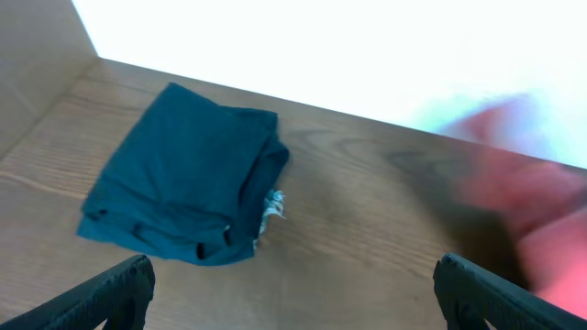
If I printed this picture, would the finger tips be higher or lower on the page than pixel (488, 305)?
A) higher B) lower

A) higher

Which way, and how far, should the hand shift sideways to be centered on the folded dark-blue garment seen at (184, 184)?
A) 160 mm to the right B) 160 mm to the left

B) 160 mm to the left

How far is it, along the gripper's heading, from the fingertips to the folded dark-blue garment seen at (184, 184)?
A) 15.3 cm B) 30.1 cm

B) 30.1 cm

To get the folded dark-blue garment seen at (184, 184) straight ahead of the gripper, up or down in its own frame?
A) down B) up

A) down

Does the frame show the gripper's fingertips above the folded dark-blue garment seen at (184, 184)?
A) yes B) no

B) no

